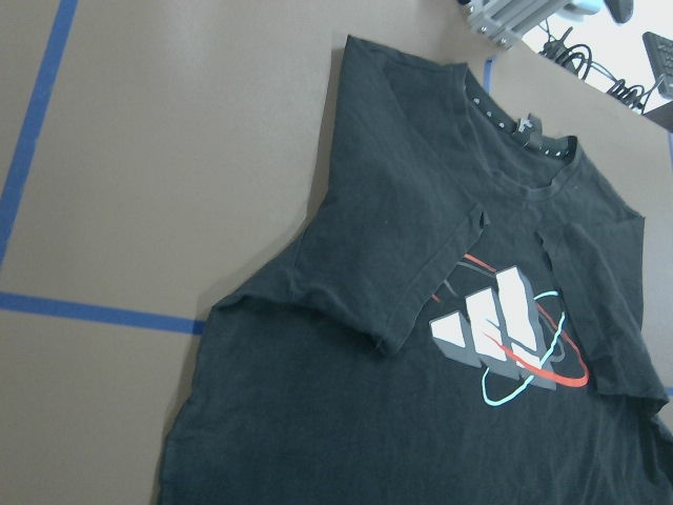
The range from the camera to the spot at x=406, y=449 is 38.3 cm.
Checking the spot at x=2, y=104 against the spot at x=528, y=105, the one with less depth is the spot at x=2, y=104.
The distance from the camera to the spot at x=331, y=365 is 36.7 cm.
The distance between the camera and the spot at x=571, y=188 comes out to 58.1 cm.
